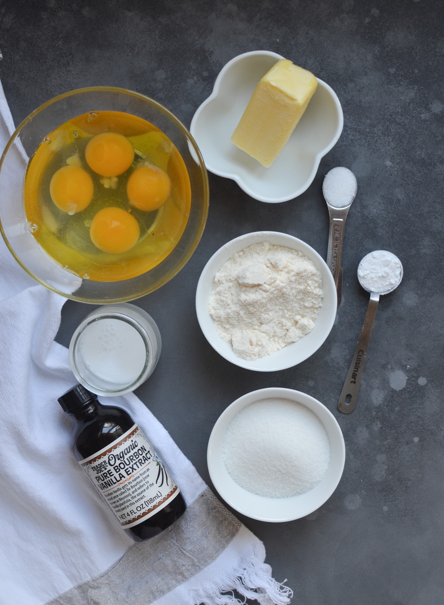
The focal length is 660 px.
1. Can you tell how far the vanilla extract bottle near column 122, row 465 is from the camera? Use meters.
roughly 0.446 m
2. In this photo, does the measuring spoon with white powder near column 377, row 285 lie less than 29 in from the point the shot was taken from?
yes
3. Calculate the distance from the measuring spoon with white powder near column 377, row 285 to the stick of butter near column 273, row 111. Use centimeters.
roughly 14.5 cm
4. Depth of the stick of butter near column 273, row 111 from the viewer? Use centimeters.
roughly 44.8 cm
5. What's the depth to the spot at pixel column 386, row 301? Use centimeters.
roughly 49.3 cm
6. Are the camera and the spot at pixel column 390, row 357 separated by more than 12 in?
yes
